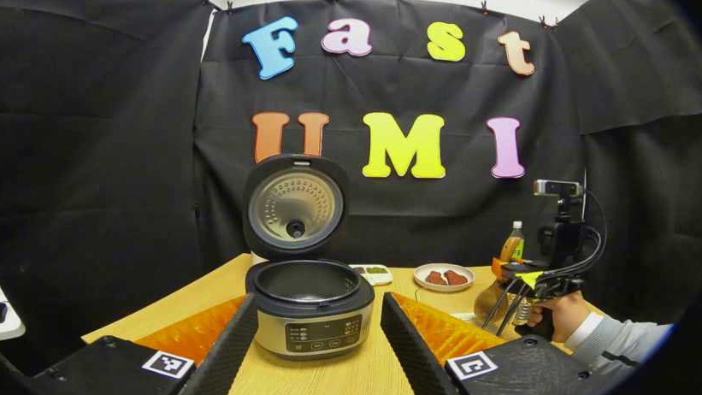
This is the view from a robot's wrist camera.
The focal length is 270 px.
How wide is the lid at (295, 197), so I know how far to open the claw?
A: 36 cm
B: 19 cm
B
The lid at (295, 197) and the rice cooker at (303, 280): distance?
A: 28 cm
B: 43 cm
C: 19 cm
C
